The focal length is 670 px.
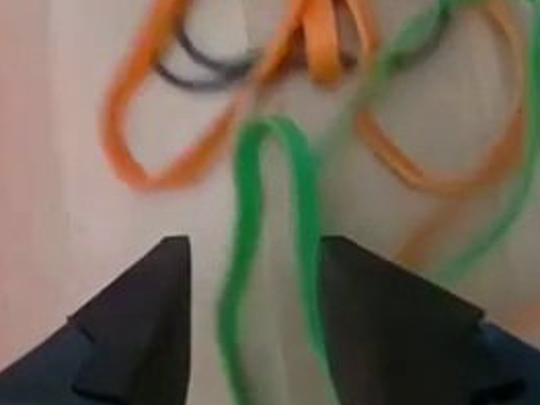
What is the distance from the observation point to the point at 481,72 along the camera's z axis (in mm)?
143

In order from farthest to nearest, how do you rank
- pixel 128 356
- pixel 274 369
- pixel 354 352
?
pixel 274 369 > pixel 354 352 > pixel 128 356

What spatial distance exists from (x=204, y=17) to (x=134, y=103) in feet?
0.083

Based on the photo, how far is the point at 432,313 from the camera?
80 millimetres

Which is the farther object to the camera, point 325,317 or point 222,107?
point 222,107

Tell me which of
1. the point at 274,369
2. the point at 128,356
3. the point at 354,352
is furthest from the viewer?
the point at 274,369

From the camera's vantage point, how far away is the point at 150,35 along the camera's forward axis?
148 mm

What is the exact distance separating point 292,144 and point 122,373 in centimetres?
8.8

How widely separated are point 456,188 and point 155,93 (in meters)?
0.068

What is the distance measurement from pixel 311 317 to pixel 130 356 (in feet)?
0.265

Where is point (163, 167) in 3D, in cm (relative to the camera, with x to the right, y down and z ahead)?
(-2.4, -0.8, 14.8)

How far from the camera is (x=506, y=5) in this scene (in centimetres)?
14.4

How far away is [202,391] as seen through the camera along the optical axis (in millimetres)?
144

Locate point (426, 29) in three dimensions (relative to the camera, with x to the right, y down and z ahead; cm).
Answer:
(3.3, -3.7, 14.4)

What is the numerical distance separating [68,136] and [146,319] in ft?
0.289

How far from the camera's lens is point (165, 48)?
150 millimetres

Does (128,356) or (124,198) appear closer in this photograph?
(128,356)

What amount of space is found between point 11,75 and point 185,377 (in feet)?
0.312

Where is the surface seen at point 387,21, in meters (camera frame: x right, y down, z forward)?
(0.025, -0.039, 0.146)

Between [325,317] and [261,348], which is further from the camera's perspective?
[261,348]

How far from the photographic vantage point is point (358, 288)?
0.091m

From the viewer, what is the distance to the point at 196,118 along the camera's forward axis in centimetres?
14.8

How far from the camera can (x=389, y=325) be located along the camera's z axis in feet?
0.270
